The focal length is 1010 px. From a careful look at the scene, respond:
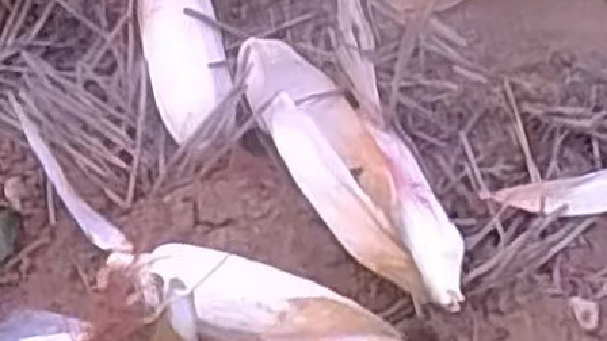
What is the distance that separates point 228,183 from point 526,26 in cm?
34.5

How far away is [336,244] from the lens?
81.2cm

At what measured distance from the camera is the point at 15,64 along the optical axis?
34.79 inches

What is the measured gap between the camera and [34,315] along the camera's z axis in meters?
0.75

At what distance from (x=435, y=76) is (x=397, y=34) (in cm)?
5.3

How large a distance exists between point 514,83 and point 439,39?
0.252ft

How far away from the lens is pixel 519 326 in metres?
0.79

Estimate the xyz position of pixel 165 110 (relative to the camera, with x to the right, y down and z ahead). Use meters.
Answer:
(-0.112, -0.049, 0.818)

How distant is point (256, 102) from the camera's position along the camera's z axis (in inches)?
32.42

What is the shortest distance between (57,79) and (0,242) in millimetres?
174

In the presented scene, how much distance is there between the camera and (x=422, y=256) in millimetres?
770

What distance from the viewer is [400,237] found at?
2.470 feet

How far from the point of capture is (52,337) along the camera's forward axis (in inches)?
29.00

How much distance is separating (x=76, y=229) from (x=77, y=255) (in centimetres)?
2.0

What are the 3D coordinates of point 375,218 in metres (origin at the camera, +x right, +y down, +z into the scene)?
(0.052, 0.035, 0.755)

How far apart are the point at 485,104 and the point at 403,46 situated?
0.294ft

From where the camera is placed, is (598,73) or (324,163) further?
(598,73)

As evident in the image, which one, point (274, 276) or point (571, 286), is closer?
point (274, 276)

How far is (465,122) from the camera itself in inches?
35.81

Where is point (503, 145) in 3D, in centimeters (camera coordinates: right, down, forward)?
(17.4, -2.3, 91.1)
